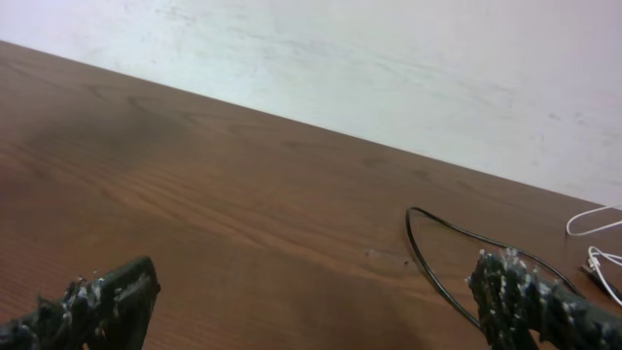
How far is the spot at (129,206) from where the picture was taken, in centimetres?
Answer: 34.3 cm.
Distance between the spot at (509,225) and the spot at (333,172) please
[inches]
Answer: 10.5 in.
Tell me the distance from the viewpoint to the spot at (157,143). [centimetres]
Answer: 46.2 cm.
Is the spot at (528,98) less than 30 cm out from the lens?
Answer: No.
